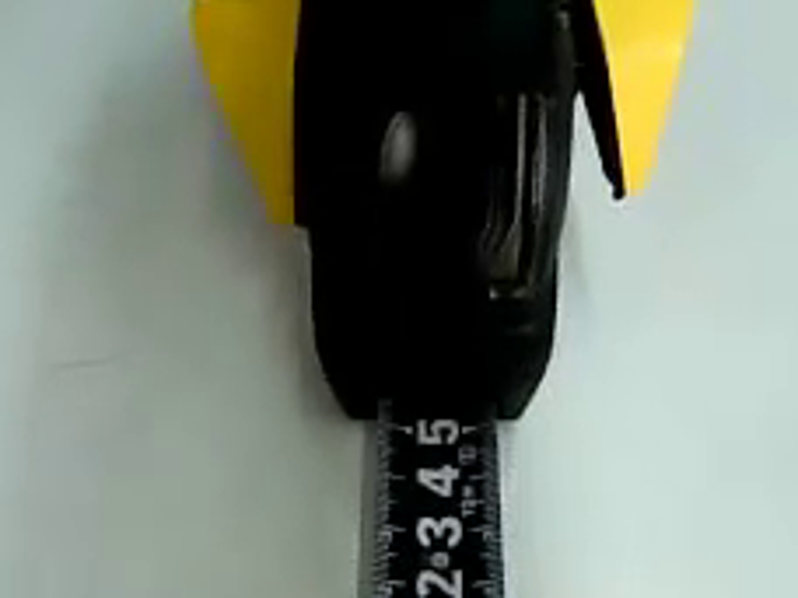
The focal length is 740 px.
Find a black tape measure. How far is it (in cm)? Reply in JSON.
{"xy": [439, 515], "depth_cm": 12.6}
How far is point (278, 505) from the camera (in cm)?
14.2
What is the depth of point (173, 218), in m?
0.187
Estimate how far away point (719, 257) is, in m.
0.176
